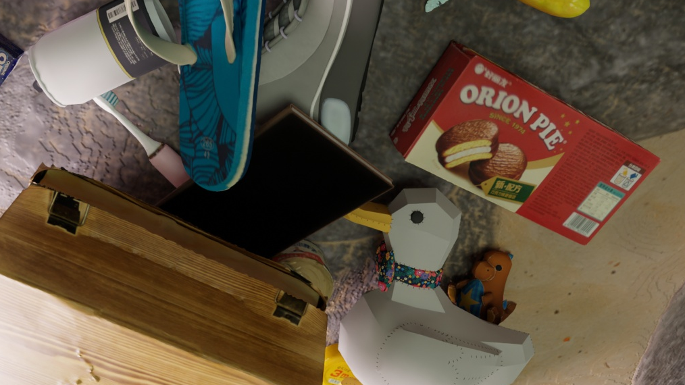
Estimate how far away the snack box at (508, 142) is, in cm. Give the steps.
Endpoints: (417, 90), (621, 207)
True span: about 23.2 cm
Span in the image = sqrt((621 - 417)^2 + (207 - 90)^2) = 235 px
Focal length: about 620 px
Distance from the camera = focal length * true span / span in the image = 620 * 23.2 / 235 = 61.2 cm
